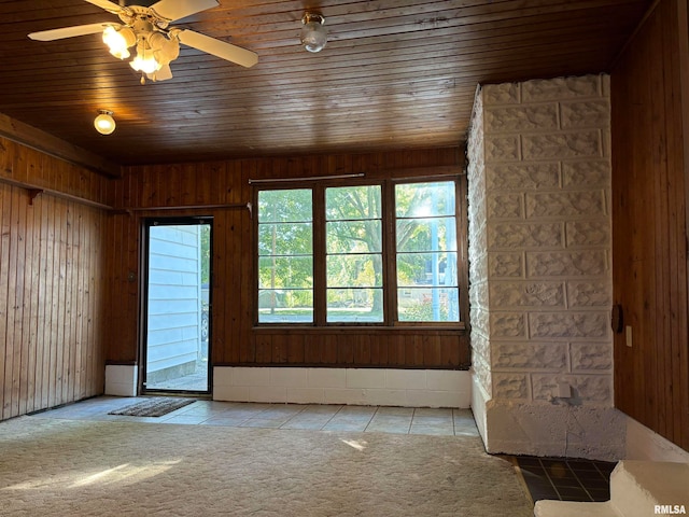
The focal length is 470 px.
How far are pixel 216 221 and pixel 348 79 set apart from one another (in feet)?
8.65

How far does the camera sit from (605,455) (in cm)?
323

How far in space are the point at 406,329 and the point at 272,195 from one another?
214 centimetres

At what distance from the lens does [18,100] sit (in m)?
3.88

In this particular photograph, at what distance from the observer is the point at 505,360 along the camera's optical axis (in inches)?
135

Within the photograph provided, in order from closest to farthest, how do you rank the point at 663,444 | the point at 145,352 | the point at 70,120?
the point at 663,444 < the point at 70,120 < the point at 145,352

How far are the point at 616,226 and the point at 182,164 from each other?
458 cm

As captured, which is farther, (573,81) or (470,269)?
(470,269)

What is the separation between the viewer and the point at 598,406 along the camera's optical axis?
3281 millimetres

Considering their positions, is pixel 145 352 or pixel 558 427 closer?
pixel 558 427

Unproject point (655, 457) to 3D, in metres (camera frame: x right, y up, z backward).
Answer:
(1.79, -1.14, -2.70)

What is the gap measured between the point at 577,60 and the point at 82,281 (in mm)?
5265

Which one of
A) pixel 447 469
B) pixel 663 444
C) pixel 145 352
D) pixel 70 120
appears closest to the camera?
pixel 663 444

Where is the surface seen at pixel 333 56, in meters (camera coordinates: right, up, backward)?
(-0.08, 1.37, -3.18)

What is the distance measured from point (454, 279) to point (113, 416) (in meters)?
3.68

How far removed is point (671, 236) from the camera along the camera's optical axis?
8.09ft

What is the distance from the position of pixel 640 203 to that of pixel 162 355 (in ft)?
18.1

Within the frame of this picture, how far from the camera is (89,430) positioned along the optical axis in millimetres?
4062

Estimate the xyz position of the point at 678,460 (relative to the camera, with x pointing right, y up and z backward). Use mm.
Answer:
(1701, -1027, -2385)

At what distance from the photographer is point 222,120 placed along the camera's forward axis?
4.30 metres

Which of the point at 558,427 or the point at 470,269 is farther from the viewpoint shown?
the point at 470,269

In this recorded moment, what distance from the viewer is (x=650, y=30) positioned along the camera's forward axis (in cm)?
267

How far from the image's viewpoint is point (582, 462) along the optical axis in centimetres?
321
